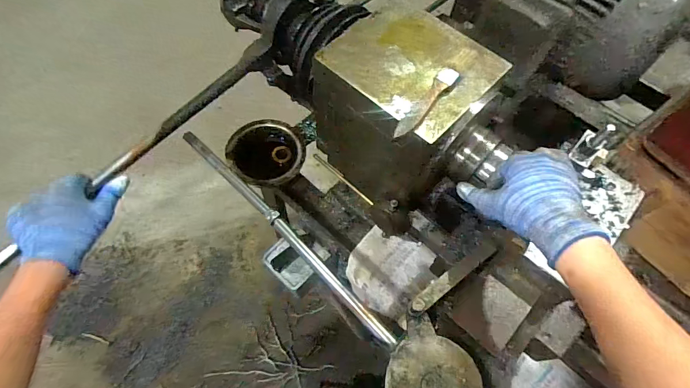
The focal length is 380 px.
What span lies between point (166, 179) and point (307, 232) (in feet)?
2.530

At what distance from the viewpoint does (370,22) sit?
1.519 ft

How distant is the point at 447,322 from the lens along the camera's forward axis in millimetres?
448

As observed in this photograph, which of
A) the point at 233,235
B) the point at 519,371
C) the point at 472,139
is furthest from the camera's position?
the point at 233,235

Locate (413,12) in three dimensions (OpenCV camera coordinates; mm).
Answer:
(85, -224, 471)

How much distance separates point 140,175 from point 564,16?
113.2 cm

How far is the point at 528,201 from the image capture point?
1.190ft

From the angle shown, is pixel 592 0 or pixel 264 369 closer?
pixel 592 0

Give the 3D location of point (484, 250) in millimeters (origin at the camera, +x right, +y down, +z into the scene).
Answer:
(171, 69, 468)

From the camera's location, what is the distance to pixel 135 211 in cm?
119.9

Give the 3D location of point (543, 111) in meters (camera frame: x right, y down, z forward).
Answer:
(0.605, -0.251, 1.155)

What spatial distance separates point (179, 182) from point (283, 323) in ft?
1.973

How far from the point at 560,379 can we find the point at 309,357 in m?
0.869

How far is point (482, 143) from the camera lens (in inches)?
17.44

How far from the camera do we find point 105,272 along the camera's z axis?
50.28 inches

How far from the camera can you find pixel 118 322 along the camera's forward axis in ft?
3.989

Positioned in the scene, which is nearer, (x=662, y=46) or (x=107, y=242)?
(x=662, y=46)

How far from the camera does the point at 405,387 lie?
395mm

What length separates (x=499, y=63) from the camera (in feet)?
1.429

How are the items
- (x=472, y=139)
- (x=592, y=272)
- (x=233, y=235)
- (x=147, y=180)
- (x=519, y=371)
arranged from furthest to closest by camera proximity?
(x=233, y=235), (x=147, y=180), (x=519, y=371), (x=472, y=139), (x=592, y=272)

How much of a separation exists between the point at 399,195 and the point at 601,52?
0.382 metres

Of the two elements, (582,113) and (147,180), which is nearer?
(582,113)

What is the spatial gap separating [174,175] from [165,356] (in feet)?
1.949
